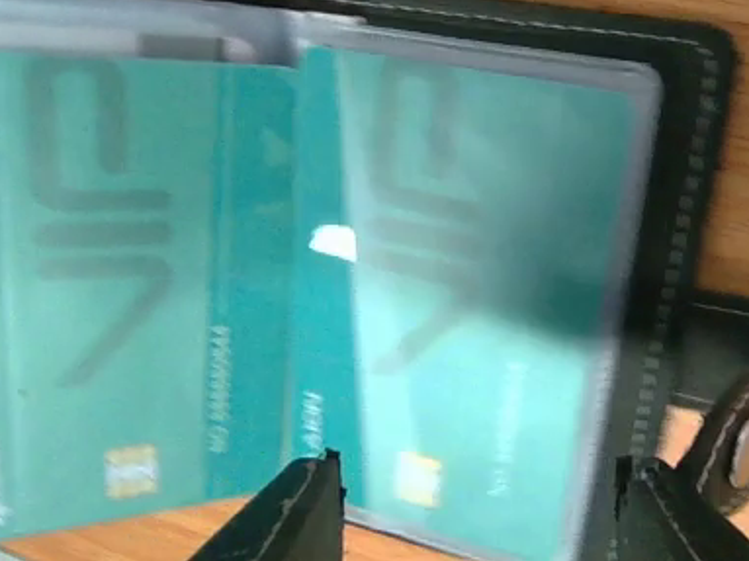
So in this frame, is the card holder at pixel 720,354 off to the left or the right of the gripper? Right
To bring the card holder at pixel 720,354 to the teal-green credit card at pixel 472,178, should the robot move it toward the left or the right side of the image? Left
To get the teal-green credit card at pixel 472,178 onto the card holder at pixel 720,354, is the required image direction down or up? Down
